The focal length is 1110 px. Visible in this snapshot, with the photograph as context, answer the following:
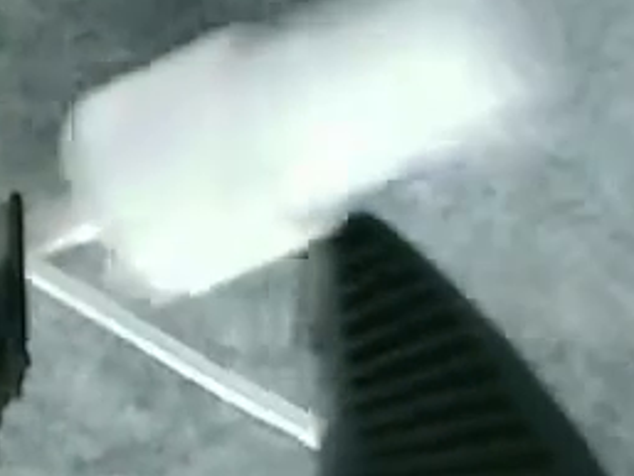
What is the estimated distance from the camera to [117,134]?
12.1 cm

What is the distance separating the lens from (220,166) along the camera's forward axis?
0.12m

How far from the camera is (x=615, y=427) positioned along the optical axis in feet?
0.53

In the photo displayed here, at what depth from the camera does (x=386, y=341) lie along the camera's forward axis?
0.355 feet

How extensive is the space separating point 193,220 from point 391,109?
0.082ft

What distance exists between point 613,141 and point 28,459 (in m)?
0.08

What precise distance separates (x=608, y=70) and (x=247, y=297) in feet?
0.16

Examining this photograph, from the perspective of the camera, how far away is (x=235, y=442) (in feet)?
0.49

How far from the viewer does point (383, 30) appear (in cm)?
12.0

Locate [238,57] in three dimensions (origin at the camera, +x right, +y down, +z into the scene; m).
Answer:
(-0.008, -0.020, 0.121)

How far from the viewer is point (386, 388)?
0.334 ft

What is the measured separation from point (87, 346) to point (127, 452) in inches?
0.72

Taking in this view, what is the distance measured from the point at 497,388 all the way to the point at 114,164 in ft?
0.15

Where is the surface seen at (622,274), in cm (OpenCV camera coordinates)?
(3.7, 0.4, 14.7)

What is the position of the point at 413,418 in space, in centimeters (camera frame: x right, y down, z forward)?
(0.8, 1.5, 9.9)

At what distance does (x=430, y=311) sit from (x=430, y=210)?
2.8 cm

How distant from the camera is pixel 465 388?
10.2 cm

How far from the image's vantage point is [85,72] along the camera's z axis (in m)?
0.12
